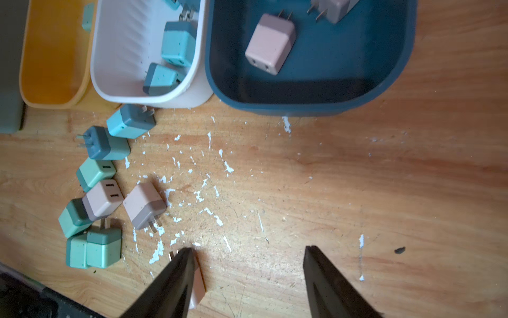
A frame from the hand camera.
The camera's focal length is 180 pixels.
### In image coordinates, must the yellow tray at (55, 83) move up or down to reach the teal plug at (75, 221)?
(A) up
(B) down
(B)

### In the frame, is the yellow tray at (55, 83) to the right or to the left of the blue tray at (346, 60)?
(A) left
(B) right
(A)

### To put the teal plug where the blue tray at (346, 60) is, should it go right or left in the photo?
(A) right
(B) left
(A)

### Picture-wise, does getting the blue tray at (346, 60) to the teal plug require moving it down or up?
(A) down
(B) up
(A)

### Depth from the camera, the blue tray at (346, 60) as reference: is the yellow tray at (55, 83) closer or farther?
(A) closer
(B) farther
(B)

